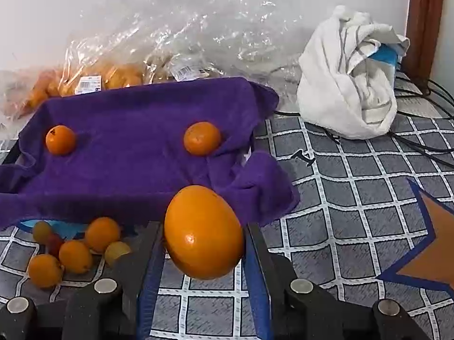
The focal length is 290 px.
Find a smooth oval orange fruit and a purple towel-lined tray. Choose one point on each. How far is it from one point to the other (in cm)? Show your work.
Smooth oval orange fruit: pixel (203, 232), depth ≈ 10.1 cm
Purple towel-lined tray: pixel (125, 175), depth ≈ 33.2 cm
Gap across the image ≈ 9.0 cm
Depth gap = 33.2 − 10.1 = 23.1 cm
Straight-line distance = √(gap across the image² + depth gap²) = √(9.0² + 23.1²) = 24.8 cm
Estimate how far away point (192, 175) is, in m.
0.32
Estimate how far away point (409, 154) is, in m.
0.30
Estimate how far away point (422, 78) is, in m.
0.46
